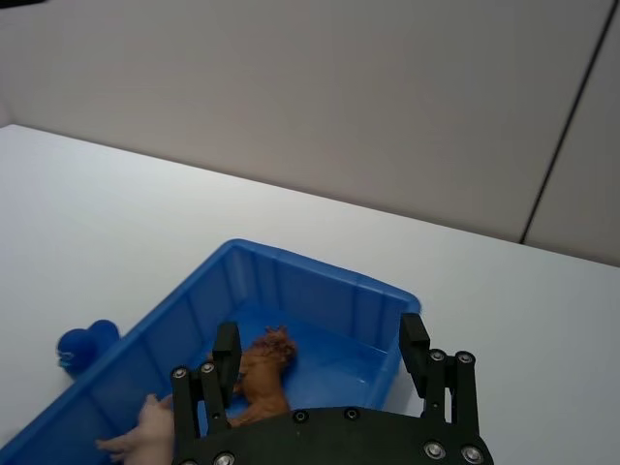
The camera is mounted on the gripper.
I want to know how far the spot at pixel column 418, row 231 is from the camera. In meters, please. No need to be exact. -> Its depth is about 0.46 meters.
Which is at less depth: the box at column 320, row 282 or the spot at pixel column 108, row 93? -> That's the box at column 320, row 282.
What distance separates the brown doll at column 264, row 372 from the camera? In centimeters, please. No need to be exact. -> That's 29 centimeters.
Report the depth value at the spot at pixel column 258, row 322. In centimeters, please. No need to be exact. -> 36 centimeters.
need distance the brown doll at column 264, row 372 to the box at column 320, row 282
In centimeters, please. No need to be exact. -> That's roughly 8 centimeters.
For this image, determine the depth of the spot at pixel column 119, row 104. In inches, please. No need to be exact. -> It's about 24 inches away.
